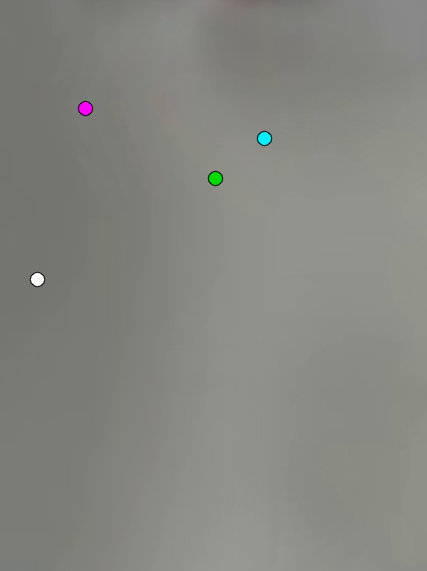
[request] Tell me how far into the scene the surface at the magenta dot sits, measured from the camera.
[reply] As far as I can tell, the surface at the magenta dot is 46.1 centimeters from the camera.
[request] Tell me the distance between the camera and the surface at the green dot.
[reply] Relative to the camera, the surface at the green dot sits at a depth of 43.9 centimeters.
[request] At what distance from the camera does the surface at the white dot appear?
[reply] The depth of the surface at the white dot is 39.6 centimeters.
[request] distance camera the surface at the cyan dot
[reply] The camera depth at the surface at the cyan dot is 45.7 centimeters.
